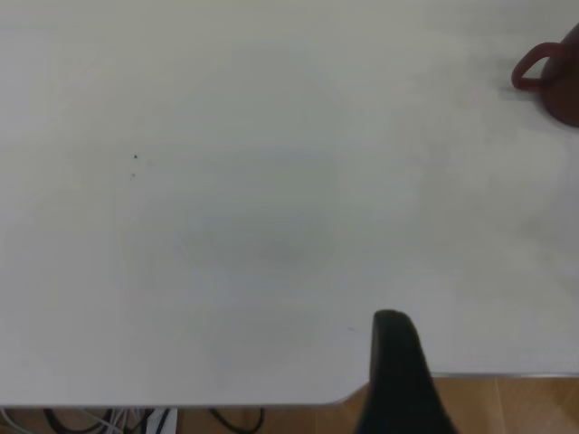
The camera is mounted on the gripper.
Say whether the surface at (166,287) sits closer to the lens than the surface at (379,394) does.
Nope.
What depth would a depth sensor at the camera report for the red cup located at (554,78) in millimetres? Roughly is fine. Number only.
546
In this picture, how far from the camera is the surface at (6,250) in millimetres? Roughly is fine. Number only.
506
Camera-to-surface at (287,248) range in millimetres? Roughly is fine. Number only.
512
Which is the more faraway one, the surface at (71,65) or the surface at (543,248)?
surface at (71,65)
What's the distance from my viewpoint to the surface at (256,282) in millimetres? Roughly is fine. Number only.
498
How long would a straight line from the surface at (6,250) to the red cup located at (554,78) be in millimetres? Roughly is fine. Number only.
541
